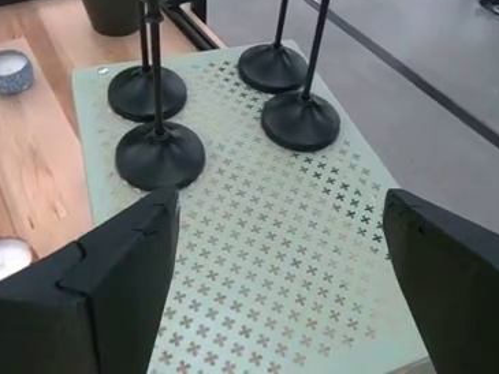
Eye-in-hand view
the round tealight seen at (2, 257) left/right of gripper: left
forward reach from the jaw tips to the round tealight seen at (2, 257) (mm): 242
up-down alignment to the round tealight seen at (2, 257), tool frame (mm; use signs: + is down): 197
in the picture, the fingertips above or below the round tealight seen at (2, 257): above
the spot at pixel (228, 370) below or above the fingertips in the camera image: below
